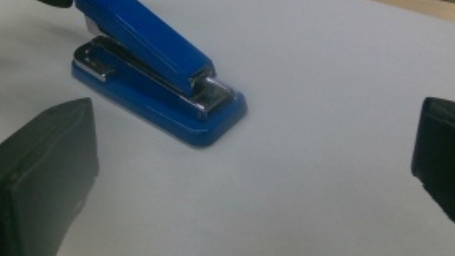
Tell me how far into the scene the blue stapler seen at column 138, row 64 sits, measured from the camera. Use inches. Roughly 9 in.
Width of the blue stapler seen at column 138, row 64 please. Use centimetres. It measures about 6 cm.
